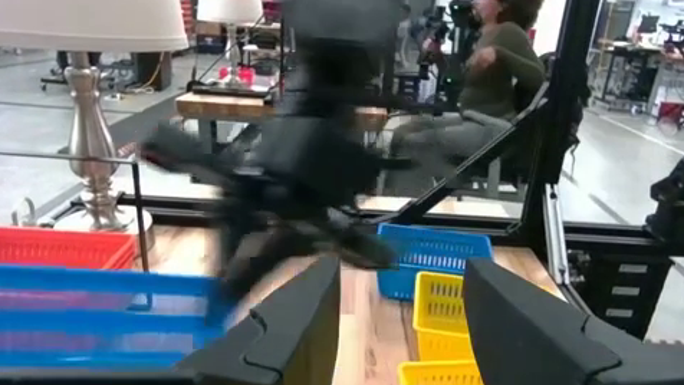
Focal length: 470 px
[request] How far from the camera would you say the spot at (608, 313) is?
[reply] From the look of it, the spot at (608, 313) is 781 mm from the camera.
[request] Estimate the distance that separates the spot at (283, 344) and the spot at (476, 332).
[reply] Straight-line distance, the spot at (283, 344) to the spot at (476, 332): 46 mm.
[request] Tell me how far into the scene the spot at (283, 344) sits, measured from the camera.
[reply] The distance between the camera and the spot at (283, 344) comes out to 64 mm.
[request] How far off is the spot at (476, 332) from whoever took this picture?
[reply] From where the picture was taken, the spot at (476, 332) is about 92 mm away.
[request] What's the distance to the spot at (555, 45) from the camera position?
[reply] The spot at (555, 45) has a depth from the camera of 659 mm.
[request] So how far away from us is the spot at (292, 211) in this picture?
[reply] The spot at (292, 211) is at a depth of 268 mm.
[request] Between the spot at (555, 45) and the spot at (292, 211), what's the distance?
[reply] The segment joining the spot at (555, 45) and the spot at (292, 211) has a length of 563 mm.
